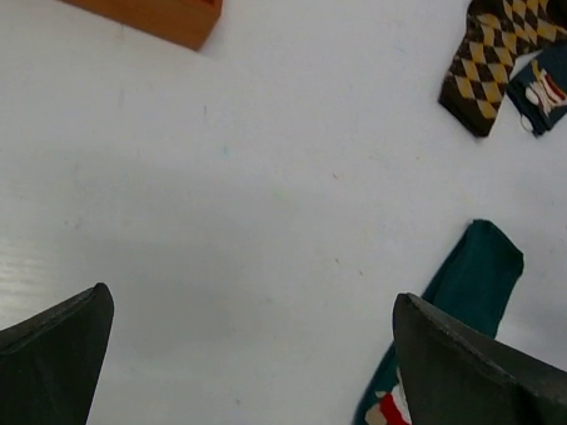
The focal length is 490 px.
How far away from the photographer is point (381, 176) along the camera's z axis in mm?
466

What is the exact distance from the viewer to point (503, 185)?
0.55 meters

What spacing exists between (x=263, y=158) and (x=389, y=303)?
16.8 cm

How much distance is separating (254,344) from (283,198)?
0.12m

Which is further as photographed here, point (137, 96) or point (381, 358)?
point (381, 358)

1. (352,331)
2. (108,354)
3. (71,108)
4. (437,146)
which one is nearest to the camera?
(108,354)

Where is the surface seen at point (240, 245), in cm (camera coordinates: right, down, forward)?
(-3.3, 2.6, 37.6)

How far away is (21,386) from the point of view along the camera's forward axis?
9.3cm

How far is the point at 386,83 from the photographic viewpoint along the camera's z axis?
50.3 centimetres

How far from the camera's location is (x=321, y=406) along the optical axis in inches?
14.65

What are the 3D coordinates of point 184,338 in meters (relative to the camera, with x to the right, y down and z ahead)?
(-0.069, 0.088, 0.336)

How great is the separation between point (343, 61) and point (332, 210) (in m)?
0.15

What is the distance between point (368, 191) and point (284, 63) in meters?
0.14

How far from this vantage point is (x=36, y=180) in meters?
0.32

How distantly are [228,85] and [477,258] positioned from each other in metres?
0.29

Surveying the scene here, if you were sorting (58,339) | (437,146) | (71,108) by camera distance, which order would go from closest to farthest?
1. (58,339)
2. (71,108)
3. (437,146)

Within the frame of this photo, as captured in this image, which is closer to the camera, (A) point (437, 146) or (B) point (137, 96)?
(B) point (137, 96)

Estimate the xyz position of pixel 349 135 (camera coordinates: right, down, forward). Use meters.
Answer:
(0.061, -0.071, 0.461)

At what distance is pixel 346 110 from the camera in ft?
1.53

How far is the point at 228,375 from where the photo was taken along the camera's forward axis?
343mm

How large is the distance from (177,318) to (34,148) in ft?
0.49

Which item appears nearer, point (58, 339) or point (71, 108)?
point (58, 339)

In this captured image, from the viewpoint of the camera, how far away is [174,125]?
14.80 inches
